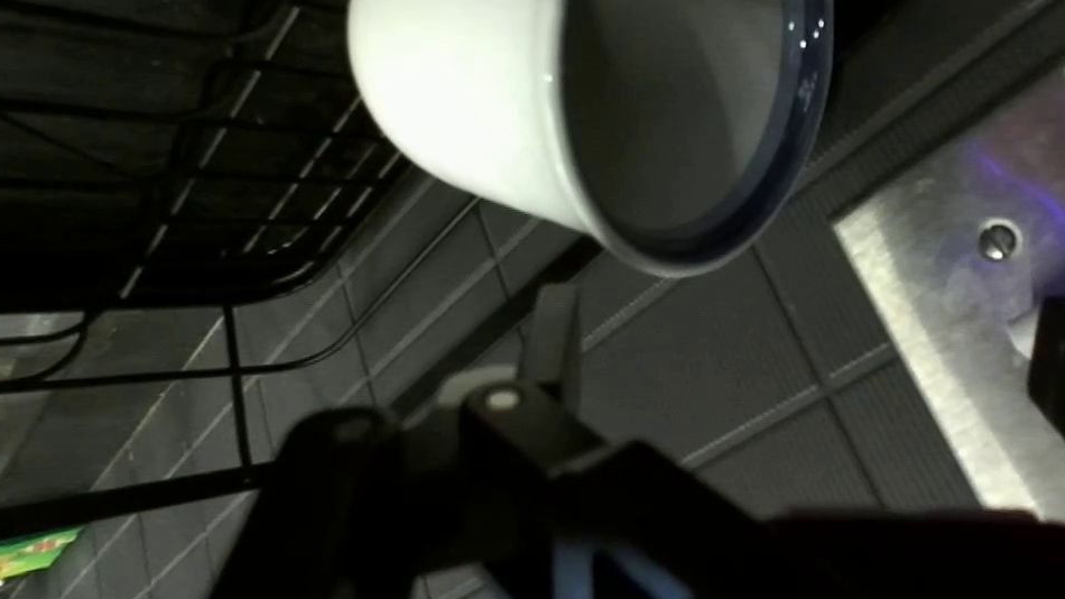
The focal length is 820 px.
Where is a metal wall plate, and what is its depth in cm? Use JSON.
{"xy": [923, 258], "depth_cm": 18.6}
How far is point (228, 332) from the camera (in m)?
0.339
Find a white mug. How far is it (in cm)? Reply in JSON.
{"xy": [464, 47], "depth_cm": 15.6}
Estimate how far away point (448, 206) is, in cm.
32.0
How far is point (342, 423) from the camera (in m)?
0.103
